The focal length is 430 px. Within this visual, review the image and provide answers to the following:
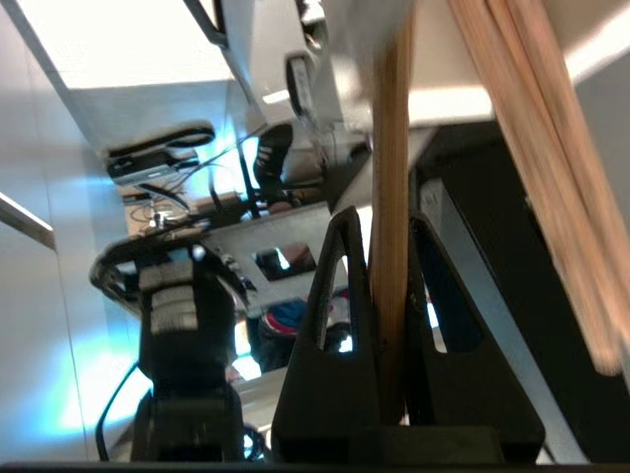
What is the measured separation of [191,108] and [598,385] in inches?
39.83

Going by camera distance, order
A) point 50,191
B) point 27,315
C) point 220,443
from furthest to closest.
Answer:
point 50,191
point 27,315
point 220,443

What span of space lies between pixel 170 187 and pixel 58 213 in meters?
0.684

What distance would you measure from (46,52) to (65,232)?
1.171 ft

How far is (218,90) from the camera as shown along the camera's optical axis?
101.2cm

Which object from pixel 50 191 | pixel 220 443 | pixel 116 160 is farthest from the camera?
pixel 116 160

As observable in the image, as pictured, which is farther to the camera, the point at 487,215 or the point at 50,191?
the point at 50,191

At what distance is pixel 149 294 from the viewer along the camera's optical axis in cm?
37.7

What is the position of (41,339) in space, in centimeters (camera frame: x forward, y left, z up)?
(51.2, 32.1, -12.2)

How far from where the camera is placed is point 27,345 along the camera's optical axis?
475mm

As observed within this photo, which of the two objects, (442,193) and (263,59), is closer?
(442,193)

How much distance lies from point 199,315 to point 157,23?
66.9cm

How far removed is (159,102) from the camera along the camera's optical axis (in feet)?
3.279

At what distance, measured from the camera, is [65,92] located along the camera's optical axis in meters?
0.901

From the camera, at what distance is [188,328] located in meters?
0.358

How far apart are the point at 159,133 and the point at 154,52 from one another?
0.266m

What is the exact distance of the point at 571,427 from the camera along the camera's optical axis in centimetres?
23.9

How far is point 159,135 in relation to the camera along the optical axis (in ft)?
3.631

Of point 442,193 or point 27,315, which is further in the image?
point 27,315

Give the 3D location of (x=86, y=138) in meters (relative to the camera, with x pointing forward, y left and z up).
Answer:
(1.048, 0.545, 0.235)

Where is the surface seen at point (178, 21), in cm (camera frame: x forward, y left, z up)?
(81.7, 25.6, 40.5)

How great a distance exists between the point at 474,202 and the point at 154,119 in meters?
0.930

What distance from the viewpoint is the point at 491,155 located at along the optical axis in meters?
0.321
